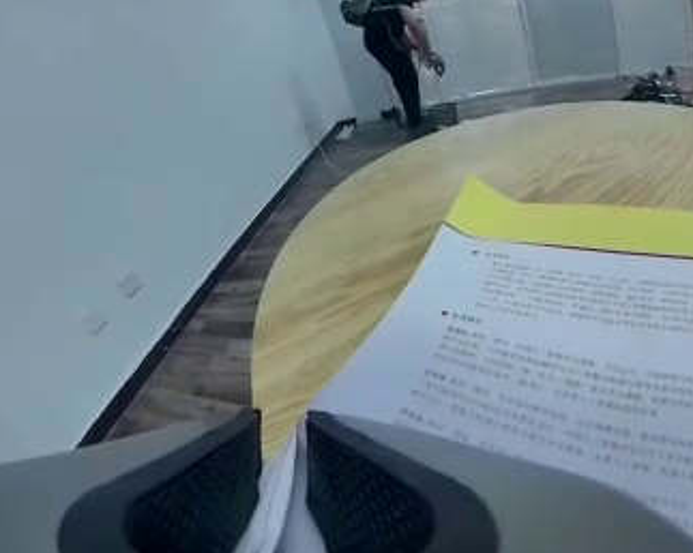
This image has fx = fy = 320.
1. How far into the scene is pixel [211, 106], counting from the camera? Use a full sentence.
The z-distance from the camera to pixel [211, 106] is 1.72 m.
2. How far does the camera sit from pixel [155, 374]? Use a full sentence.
The z-distance from the camera to pixel [155, 374] is 1.26 m.
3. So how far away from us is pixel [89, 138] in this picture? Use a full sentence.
Pixel [89, 138] sits 0.98 m from the camera.
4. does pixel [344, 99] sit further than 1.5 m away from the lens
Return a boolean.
True
